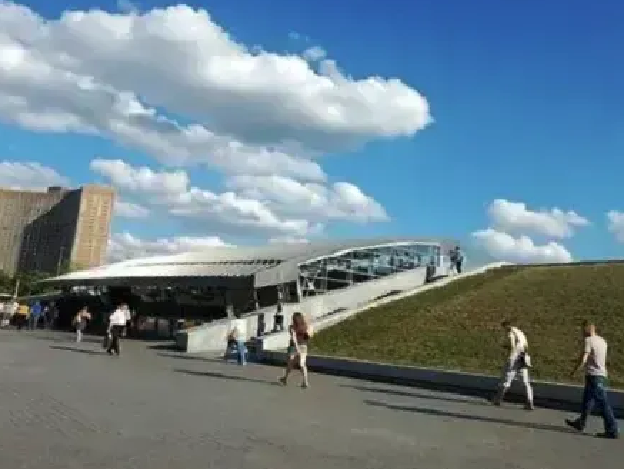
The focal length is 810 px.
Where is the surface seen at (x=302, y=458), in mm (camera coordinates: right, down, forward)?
(-79, 1935, 7203)

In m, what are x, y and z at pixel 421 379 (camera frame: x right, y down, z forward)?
(2.01, 2.63, 14.87)

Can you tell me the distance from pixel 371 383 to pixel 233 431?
6666mm

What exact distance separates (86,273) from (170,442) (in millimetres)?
35953

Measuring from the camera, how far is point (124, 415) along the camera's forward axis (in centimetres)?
904

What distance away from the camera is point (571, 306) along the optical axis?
2492 centimetres

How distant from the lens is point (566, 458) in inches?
311

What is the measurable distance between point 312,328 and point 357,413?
14996mm

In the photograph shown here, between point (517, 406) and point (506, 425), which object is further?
point (517, 406)

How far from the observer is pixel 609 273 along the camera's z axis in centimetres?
3098

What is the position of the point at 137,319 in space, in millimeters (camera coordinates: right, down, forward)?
(-6606, 3220, 31847)

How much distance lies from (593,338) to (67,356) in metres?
10.7

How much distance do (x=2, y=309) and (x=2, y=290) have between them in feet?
156

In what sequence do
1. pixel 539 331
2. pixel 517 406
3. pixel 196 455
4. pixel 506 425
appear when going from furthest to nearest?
pixel 539 331, pixel 517 406, pixel 506 425, pixel 196 455

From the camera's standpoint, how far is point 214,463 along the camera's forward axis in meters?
6.76

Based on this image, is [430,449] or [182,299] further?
[182,299]

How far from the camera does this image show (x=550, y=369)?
1807cm

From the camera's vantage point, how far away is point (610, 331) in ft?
69.6

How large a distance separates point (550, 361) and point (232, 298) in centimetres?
1898

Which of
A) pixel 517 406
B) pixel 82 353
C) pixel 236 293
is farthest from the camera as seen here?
pixel 236 293

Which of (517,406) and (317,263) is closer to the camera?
(517,406)

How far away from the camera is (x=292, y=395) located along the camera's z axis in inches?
480

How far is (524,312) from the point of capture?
81.2 feet
